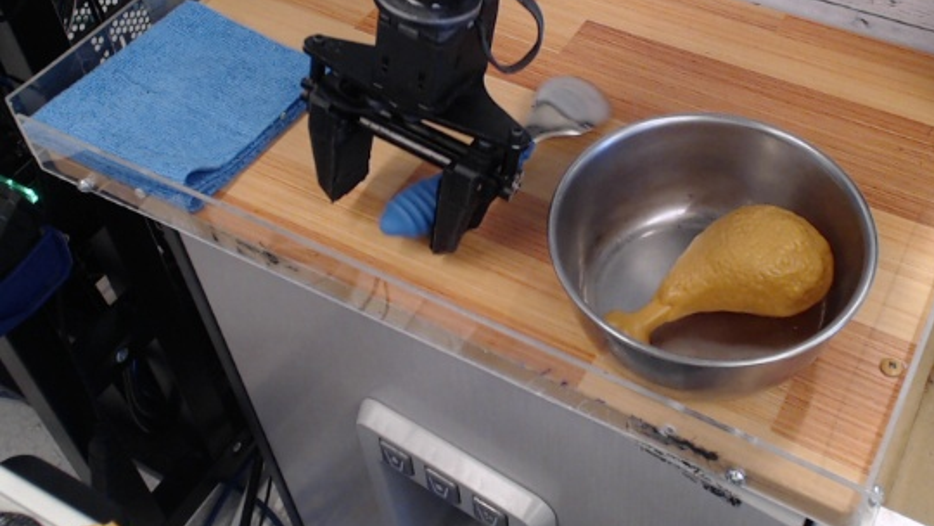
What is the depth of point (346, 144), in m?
0.441
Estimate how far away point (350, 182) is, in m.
0.459
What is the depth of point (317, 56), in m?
0.422
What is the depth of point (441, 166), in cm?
42.0
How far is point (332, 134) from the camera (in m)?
0.427
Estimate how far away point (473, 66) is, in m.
0.420
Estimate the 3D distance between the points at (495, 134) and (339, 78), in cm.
7.4
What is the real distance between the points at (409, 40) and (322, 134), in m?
0.068
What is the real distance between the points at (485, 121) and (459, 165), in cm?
1.9
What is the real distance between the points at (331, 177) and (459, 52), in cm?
8.5
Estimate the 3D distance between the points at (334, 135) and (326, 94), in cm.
1.7
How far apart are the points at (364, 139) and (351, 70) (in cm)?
4.7
